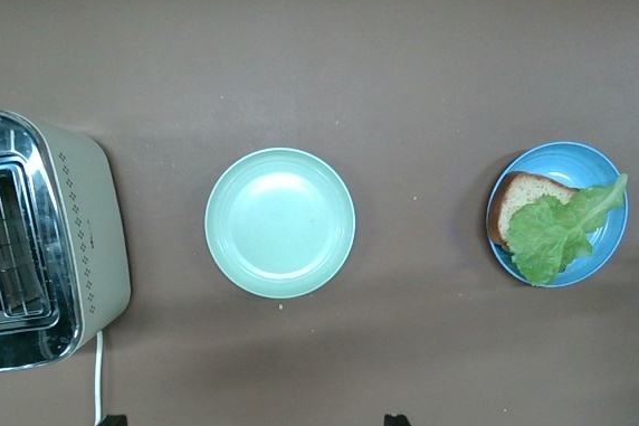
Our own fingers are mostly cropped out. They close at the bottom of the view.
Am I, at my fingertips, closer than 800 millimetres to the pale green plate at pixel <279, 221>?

Yes

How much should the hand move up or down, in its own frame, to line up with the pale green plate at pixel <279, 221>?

Up 76 millimetres

